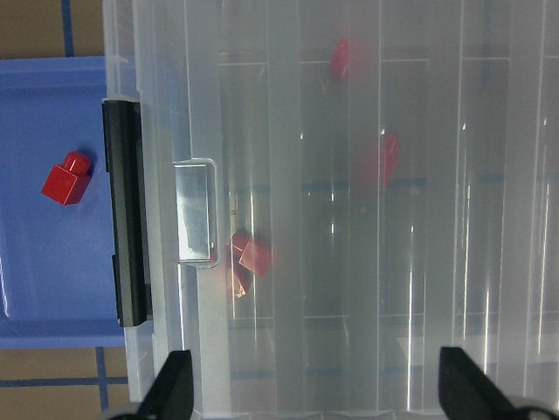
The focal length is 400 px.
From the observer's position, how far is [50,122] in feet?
1.556

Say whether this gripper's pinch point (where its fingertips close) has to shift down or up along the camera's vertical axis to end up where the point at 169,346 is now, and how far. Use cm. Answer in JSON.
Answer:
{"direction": "down", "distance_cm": 5.2}

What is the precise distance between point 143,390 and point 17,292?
0.274 metres

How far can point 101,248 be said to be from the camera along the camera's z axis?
1.615 ft

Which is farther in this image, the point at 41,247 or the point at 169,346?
the point at 41,247

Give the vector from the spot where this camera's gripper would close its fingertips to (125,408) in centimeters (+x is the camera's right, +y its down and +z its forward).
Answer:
(-20.9, 18.9, 34.7)

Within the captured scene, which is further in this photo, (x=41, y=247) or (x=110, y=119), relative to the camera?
(x=41, y=247)

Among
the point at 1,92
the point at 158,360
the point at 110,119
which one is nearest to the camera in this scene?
the point at 110,119

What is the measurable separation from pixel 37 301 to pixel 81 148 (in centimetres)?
19.8

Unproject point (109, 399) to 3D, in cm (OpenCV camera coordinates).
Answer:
(-22.1, 24.1, 51.9)

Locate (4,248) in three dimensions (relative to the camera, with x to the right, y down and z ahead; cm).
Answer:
(-33.7, 4.5, 49.2)

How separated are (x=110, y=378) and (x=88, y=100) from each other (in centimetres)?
34.4

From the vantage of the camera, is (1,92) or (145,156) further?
(1,92)

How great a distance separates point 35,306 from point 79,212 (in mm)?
133

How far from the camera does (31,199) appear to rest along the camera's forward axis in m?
0.485

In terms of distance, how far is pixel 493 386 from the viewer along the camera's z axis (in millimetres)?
117

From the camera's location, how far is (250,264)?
32.7 centimetres

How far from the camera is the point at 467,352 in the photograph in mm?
306

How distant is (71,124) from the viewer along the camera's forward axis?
474 mm

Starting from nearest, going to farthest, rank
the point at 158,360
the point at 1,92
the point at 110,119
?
the point at 110,119, the point at 158,360, the point at 1,92

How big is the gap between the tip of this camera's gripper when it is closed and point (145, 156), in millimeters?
217

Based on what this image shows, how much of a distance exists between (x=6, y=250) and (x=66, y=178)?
0.434 ft

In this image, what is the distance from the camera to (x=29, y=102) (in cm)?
47.1

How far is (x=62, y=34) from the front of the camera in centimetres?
46.5

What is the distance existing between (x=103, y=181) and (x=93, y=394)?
27.4 centimetres

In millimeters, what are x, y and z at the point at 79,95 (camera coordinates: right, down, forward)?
(-234, -134, 469)
